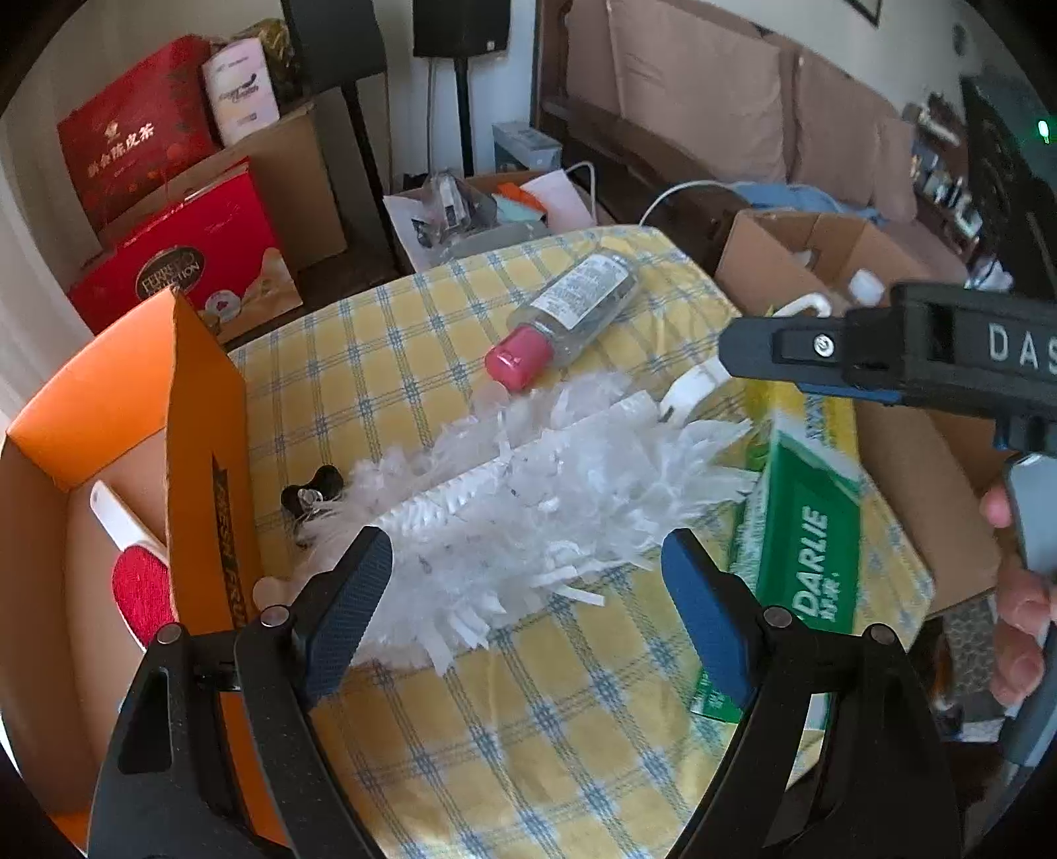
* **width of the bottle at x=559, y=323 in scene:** 4.1 cm.
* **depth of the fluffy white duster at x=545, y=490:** 13.6 cm.
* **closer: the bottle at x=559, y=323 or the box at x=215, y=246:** The bottle.
